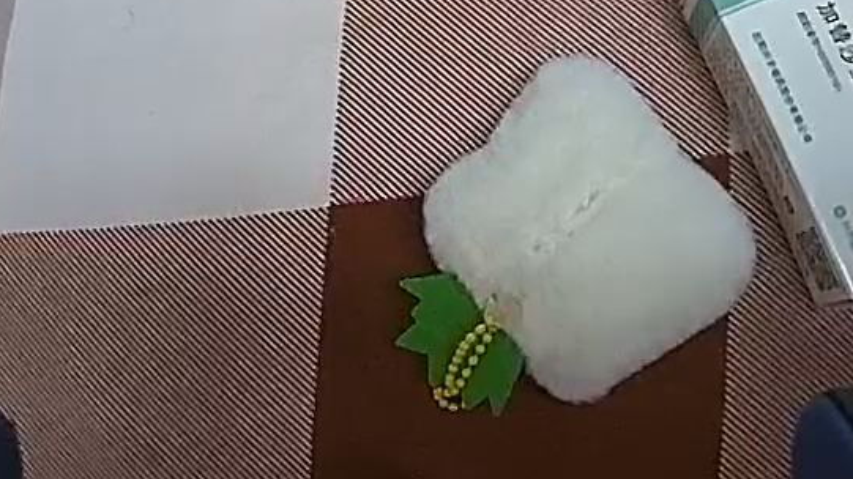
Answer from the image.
Which way should the camera pan to bring the white puff to the centre of the view, right or left?
right
Suppose the white puff gets bumped leftward in the photo. Does that move it toward the centre?
yes
If you push the white-green box at (814,112) toward the centre of the photo, on which side of it are you, right or left?
right
